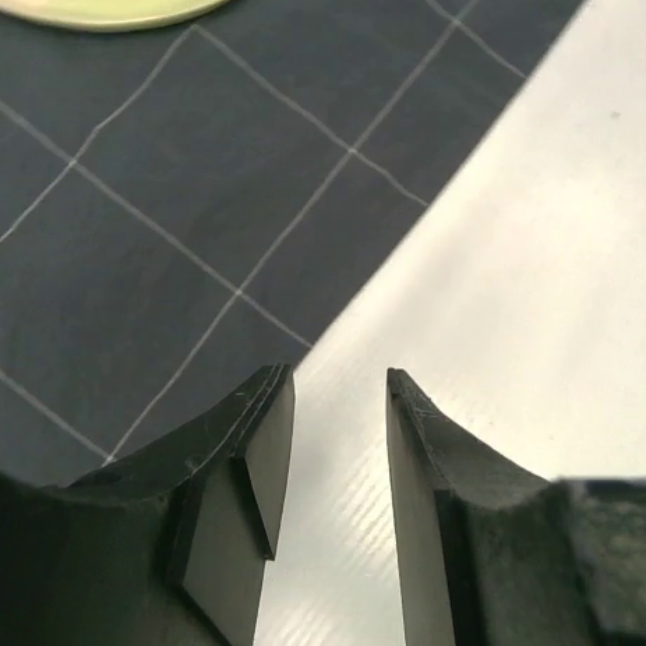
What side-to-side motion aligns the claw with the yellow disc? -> Probably 122 mm to the left.
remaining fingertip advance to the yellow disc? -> Still 184 mm.
